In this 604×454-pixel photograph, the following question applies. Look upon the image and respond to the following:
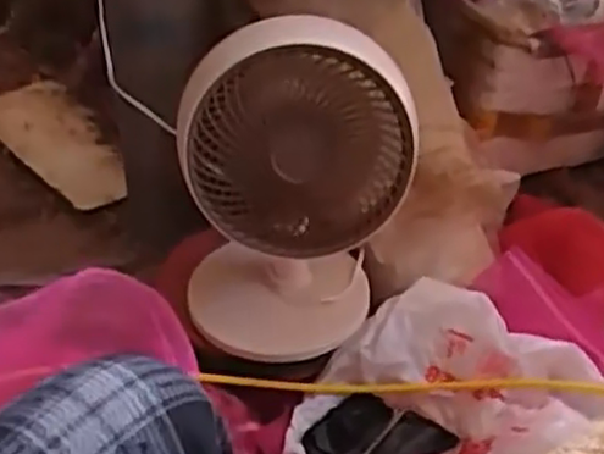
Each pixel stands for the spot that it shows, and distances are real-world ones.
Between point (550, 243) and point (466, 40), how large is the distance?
323 mm

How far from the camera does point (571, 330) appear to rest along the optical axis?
1.012 m

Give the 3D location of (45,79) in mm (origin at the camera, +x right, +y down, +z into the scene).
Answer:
(-525, -304, 1751)

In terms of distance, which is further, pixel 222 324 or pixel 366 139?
pixel 222 324

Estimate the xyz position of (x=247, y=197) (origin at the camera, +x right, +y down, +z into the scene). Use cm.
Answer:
(-5.4, -3.1, 84.9)

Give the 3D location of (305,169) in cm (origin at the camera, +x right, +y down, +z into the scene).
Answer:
(0.4, -5.8, 83.7)

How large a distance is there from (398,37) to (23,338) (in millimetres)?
615

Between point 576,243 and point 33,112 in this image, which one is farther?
point 33,112

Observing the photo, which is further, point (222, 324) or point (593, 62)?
point (593, 62)

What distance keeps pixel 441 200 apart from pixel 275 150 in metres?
0.257

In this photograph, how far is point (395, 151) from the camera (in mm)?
835

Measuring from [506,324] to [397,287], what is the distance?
0.141m

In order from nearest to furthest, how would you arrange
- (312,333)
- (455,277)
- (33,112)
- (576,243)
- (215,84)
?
(215,84)
(312,333)
(455,277)
(576,243)
(33,112)

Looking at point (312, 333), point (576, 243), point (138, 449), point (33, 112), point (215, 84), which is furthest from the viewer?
point (33, 112)

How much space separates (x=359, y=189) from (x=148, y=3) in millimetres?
414

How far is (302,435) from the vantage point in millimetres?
909

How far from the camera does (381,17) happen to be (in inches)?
42.10

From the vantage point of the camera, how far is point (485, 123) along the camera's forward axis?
4.149ft

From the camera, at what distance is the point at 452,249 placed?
105.3 cm

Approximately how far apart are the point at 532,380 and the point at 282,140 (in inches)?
15.24

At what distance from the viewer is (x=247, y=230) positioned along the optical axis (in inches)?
33.83

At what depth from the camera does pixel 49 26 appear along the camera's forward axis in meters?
1.724

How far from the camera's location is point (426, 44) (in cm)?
108.2
